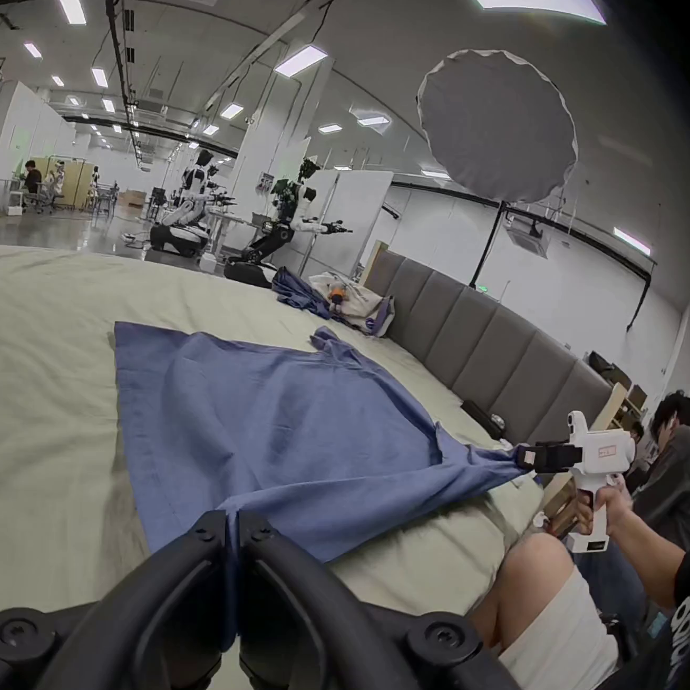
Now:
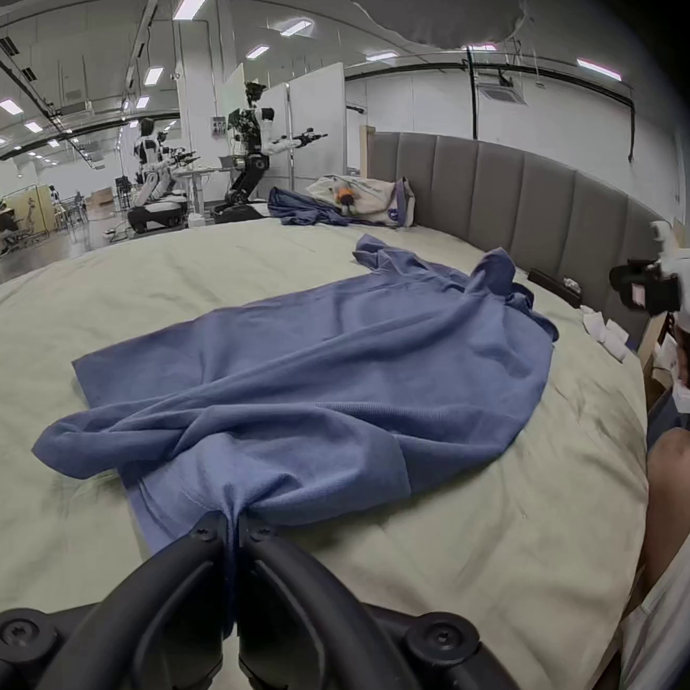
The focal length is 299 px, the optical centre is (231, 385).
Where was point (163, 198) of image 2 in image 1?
[188, 226]
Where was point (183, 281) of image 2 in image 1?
[187, 318]
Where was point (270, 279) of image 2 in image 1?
[249, 342]
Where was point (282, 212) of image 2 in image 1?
[282, 290]
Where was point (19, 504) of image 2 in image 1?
[47, 414]
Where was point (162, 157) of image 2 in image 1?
[204, 190]
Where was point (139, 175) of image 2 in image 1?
[177, 197]
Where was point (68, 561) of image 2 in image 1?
[78, 454]
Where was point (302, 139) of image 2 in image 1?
[329, 228]
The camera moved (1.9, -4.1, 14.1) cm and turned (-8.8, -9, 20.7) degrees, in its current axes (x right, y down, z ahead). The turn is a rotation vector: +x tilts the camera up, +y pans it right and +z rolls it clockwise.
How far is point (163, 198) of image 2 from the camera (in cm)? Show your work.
In image 1: (188, 226)
Lens distortion: too large to triangulate
Estimated depth ≈ 367.6 cm
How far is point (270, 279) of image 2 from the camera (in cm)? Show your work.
In image 1: (249, 342)
Lens distortion: small
Without the rotation = (249, 342) rotated by (8.8, 9, -20.7) degrees = (272, 281)
Parallax in x = 272 − 270 = 2 px, too small to triangulate
Estimated depth ≈ 43.9 cm
